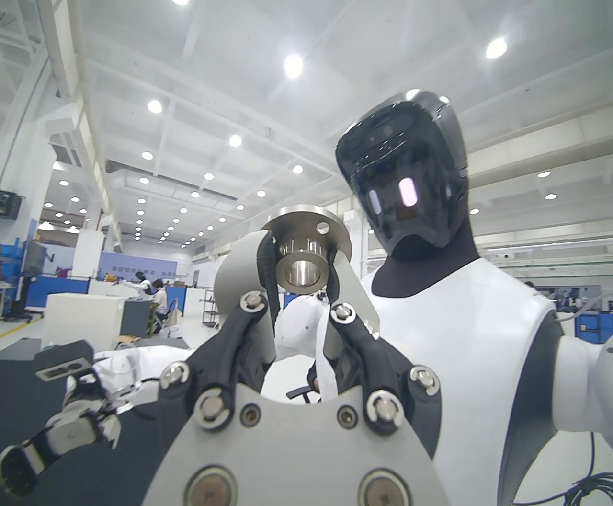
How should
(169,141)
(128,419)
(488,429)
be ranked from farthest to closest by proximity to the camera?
(169,141) → (128,419) → (488,429)

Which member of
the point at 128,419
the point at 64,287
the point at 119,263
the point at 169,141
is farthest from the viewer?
the point at 119,263

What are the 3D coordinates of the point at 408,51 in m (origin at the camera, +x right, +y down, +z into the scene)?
(1.792, -3.347, 3.525)

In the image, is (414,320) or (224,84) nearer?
(414,320)

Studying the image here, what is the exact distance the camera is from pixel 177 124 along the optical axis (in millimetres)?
5262

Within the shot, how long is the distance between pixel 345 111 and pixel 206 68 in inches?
109.93

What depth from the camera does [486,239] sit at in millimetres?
6308

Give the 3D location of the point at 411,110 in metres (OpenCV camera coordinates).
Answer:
(0.132, -0.171, 0.261)

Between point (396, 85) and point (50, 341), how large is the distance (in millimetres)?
5505

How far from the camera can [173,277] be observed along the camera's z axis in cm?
705.2

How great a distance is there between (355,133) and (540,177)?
674.1cm

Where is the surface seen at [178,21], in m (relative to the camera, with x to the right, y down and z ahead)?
(-1.944, -3.784, 3.375)

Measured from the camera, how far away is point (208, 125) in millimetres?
5263

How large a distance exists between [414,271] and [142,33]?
5686 mm

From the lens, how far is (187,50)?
3.772 m

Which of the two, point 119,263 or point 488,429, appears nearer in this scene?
point 488,429

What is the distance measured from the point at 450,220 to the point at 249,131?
229.82 inches

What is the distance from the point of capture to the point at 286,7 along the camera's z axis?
3172 mm

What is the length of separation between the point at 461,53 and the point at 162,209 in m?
8.473

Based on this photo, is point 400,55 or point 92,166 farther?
point 92,166

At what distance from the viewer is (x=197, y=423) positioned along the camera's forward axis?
55mm

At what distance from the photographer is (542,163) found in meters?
3.860

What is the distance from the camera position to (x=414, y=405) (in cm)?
6.6
